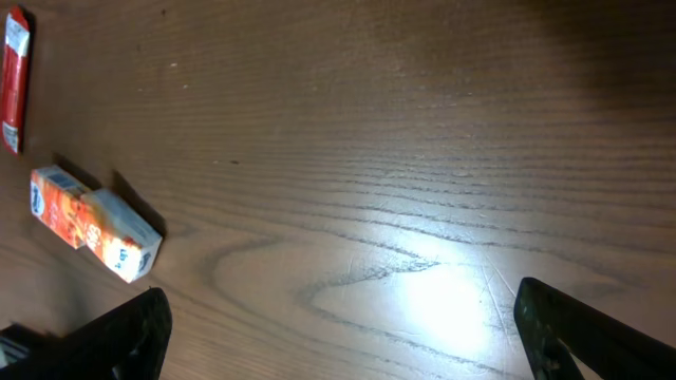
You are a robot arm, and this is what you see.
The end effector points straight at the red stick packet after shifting 287 millimetres left and 69 millimetres up.
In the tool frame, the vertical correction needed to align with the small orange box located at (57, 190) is 62 millimetres down.
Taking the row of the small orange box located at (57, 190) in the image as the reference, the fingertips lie below it.
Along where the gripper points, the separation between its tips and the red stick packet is 262 millimetres.
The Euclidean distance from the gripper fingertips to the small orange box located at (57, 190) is 342 millimetres.
